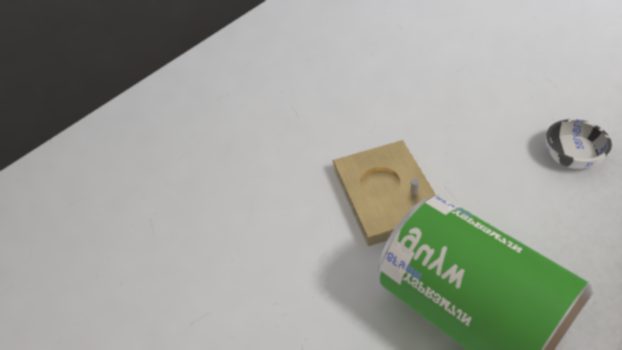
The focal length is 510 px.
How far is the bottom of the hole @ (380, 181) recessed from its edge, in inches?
0.2 in.
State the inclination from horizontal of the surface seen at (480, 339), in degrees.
73°.
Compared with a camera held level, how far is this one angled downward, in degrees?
48°.
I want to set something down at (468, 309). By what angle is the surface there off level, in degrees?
53°.
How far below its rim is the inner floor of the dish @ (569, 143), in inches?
0.5 in.
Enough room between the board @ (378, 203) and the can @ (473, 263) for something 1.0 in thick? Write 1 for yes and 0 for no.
0
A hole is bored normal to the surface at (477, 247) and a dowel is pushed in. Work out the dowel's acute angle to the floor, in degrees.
90°.
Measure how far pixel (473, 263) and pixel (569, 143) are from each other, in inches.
8.2 in.
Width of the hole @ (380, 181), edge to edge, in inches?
1.3 in.
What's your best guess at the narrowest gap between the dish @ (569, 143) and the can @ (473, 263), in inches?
4.7 in.
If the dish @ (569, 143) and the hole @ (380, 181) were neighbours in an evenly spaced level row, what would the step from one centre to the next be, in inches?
6.7 in.
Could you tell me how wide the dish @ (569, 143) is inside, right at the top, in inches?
1.7 in.
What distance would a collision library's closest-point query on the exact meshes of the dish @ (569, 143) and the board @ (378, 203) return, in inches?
4.2 in.
